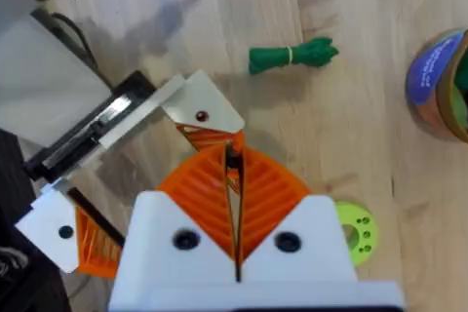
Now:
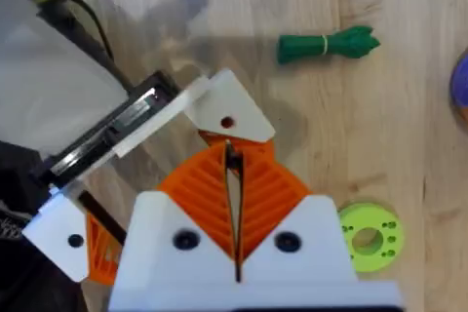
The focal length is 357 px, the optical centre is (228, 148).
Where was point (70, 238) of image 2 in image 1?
[61, 230]
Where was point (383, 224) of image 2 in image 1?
[357, 220]
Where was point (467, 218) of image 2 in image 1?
[435, 211]
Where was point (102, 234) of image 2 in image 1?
[91, 226]
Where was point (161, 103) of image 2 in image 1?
[141, 98]
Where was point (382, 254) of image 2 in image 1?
[359, 250]
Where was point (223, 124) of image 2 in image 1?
[198, 118]
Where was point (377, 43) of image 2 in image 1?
[336, 51]
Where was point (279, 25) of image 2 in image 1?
[248, 41]
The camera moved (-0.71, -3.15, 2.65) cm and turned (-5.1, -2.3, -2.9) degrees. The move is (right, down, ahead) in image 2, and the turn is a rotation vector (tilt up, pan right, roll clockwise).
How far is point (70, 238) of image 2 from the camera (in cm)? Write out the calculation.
Same point in image 1: (61, 230)
Lens distortion: small
With the camera's turn undone = (61, 230) rotated by (5.1, 2.3, 2.9) degrees = (78, 188)
Shift in y = 188 − 238 = -50 px
Pixels from centre = 188 − 148 = 40 px
Depth = (focal length × move down − pixels from centre × move ahead) / shift = (357 × (-3.15) − 40 × 2.65) / (-50) = (-1124.55 − 106) / (-50) = -1230.55 / (-50) = 24.6 cm
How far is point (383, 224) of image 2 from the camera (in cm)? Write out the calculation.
Same point in image 1: (357, 220)
Lens distortion: small
With the camera's turn undone = (357, 220) rotated by (5.1, 2.3, 2.9) degrees = (368, 195)
Shift in y = 195 − 224 = -29 px
Pixels from centre = 195 − 148 = 47 px
Depth = (focal length × move down − pixels from centre × move ahead) / shift = (357 × (-3.15) − 47 × 2.65) / (-29) = (-1124.55 − 124.55) / (-29) = -1249.1 / (-29) = 43.1 cm
